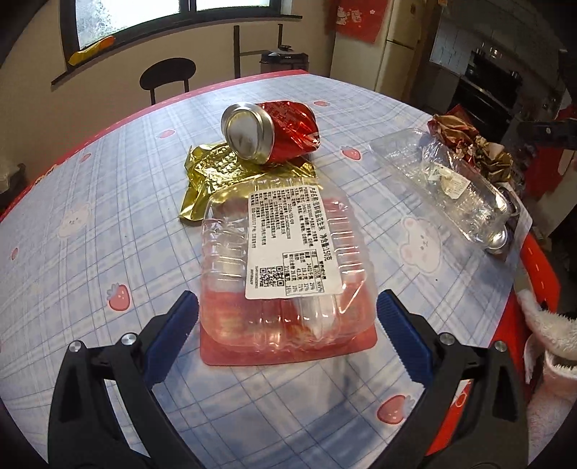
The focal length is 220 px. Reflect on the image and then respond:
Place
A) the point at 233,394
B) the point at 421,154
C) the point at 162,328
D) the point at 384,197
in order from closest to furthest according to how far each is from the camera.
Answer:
the point at 162,328
the point at 233,394
the point at 384,197
the point at 421,154

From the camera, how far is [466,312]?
147 mm

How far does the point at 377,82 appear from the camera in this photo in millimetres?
1225

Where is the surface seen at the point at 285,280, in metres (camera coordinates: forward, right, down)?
(0.117, -0.002, 0.026)

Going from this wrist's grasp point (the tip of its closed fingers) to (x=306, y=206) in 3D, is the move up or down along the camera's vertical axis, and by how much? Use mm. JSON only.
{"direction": "up", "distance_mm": 51}

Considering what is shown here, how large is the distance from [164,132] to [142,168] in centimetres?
8.9

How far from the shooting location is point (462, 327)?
0.139 m

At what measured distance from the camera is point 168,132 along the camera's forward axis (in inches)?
11.17

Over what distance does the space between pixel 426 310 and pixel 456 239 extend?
101 mm

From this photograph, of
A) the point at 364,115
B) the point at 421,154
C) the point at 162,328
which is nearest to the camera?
the point at 162,328

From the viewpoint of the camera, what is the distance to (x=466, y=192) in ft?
0.666

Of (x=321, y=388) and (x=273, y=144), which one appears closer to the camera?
(x=321, y=388)

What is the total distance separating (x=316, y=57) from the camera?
1.395m

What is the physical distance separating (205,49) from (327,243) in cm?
136.4

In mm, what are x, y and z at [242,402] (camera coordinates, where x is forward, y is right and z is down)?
(110, -30, 111)

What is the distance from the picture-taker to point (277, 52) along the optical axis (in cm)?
90.5

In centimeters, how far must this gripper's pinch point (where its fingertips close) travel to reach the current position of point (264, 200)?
6.4

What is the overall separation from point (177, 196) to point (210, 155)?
0.180 feet

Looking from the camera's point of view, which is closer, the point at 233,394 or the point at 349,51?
the point at 233,394

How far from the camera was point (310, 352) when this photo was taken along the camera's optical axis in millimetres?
133

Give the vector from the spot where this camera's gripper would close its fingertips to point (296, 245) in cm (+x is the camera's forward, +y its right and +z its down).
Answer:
(0.0, 0.5, -2.7)

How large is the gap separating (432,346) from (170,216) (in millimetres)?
220

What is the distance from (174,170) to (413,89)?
2.119m

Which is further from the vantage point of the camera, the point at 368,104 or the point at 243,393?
the point at 368,104

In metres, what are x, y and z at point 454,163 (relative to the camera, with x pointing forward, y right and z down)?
(0.223, 0.218, -0.089)

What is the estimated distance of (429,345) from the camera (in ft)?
0.202

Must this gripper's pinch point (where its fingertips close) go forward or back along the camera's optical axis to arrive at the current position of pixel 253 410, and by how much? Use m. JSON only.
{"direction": "back", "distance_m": 0.023}
